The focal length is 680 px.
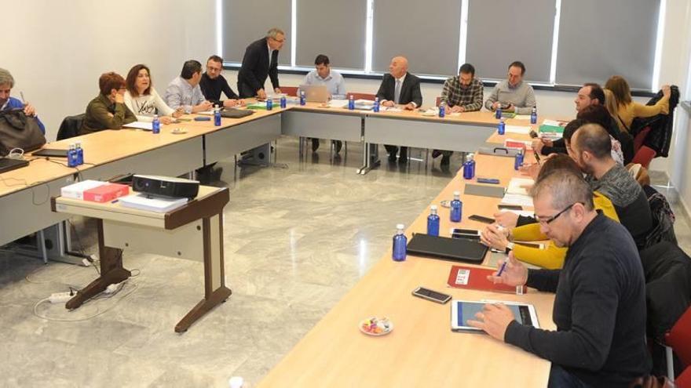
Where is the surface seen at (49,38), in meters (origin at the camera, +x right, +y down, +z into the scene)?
(-3.15, -1.66, 7.18)

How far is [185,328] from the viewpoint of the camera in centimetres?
376

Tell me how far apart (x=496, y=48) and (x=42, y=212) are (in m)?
6.46

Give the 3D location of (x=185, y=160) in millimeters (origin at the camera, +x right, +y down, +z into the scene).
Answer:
(-1419, -300, 6008)

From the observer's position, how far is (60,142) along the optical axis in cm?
532

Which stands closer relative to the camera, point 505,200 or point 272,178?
point 505,200

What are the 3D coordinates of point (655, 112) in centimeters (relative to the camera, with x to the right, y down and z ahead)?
(294, -77, 642)

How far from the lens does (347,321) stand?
2357 mm

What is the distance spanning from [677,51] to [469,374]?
7.43 meters

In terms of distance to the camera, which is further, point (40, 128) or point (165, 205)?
point (40, 128)

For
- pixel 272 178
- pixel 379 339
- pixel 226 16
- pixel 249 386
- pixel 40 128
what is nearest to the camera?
pixel 379 339

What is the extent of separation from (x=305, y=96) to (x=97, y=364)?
5237 mm

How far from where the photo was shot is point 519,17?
28.9 ft

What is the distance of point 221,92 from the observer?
823 centimetres

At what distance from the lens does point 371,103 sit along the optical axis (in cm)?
780

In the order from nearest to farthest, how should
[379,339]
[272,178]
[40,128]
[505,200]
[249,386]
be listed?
[379,339], [249,386], [505,200], [40,128], [272,178]

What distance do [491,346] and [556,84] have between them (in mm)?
7295

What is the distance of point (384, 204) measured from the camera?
638 cm

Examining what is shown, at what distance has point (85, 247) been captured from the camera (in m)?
5.07

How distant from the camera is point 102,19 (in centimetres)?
793

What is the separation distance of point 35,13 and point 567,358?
6706 mm

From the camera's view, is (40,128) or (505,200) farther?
(40,128)

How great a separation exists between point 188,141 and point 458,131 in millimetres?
2860
